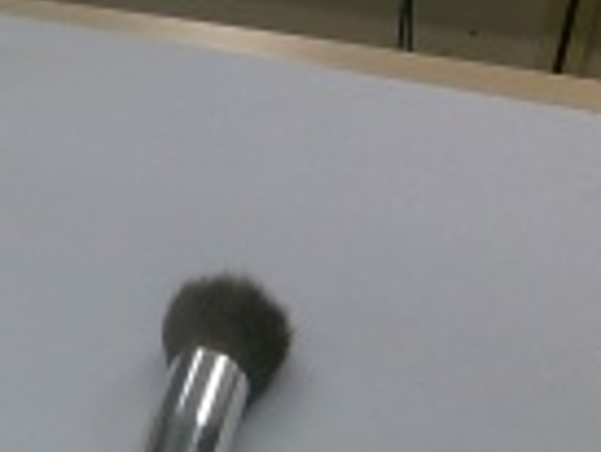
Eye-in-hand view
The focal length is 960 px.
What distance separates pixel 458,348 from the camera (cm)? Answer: I'd say 28.4 cm.
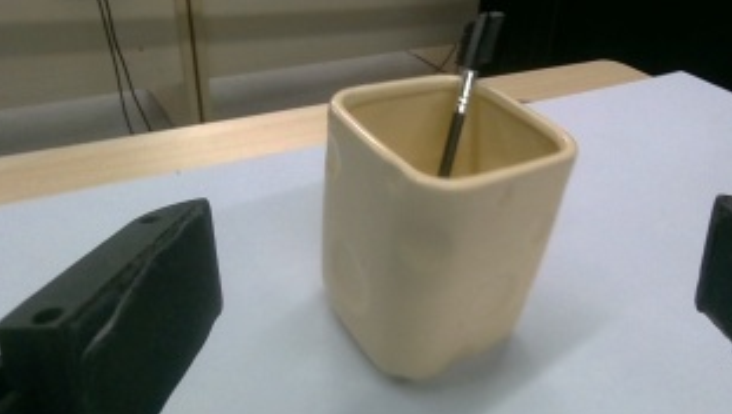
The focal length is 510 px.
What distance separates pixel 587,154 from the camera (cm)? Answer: I'd say 41.1 cm.
